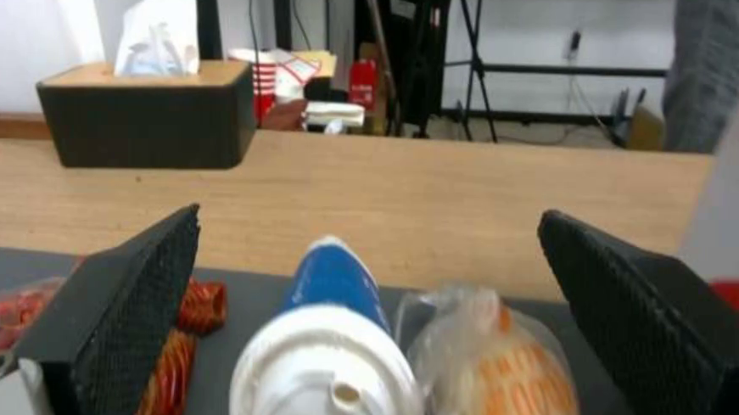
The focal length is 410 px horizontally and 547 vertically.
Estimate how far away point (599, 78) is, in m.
2.506
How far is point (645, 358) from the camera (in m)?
0.082
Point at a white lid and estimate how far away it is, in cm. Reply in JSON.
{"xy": [324, 401], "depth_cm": 17.7}
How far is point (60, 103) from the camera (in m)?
0.468
